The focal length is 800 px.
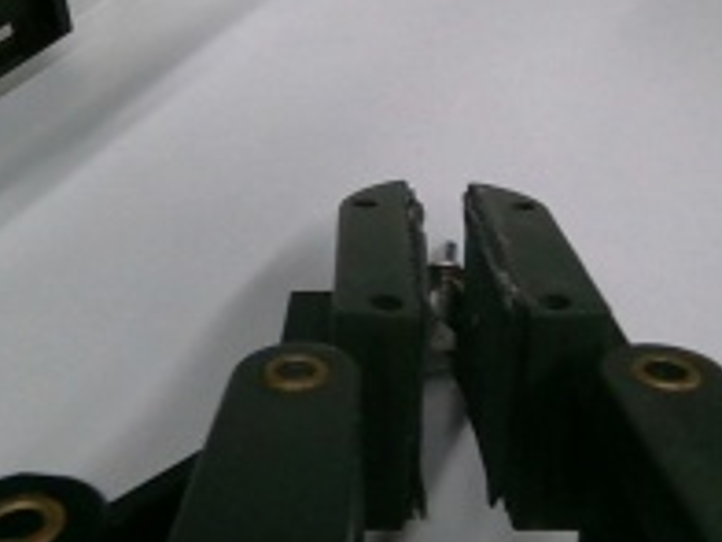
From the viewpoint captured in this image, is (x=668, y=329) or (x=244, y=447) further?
(x=668, y=329)

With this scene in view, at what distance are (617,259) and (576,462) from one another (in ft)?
0.18

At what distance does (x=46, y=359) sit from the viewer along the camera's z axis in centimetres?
10.2

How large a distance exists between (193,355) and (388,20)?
0.232 ft

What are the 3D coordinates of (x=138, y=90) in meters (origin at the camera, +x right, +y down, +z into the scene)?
(-0.034, -0.028, 0.123)

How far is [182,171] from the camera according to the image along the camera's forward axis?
0.12 meters

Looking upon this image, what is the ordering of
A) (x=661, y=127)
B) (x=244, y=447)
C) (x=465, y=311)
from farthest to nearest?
(x=661, y=127)
(x=465, y=311)
(x=244, y=447)

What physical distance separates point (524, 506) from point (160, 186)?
0.07 metres

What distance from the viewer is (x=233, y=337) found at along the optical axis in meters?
0.11

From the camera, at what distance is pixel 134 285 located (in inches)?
4.27

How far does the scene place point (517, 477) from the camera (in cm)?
8.1

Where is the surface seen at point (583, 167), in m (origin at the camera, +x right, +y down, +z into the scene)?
(0.038, -0.017, 0.134)

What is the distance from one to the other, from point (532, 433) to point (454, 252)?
35mm

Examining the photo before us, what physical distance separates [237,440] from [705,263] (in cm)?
9.3

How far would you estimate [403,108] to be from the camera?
0.433 feet

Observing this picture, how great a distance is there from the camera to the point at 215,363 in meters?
0.10

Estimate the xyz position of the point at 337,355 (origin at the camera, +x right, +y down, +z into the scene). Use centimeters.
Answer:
(-0.2, 0.8, 7.5)

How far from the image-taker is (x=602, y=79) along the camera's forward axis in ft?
0.47

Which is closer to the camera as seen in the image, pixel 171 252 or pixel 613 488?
pixel 613 488

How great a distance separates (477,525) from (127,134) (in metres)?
0.07

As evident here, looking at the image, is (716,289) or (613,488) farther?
(716,289)

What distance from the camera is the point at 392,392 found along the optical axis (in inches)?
3.06

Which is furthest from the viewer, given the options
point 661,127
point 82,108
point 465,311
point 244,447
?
point 661,127
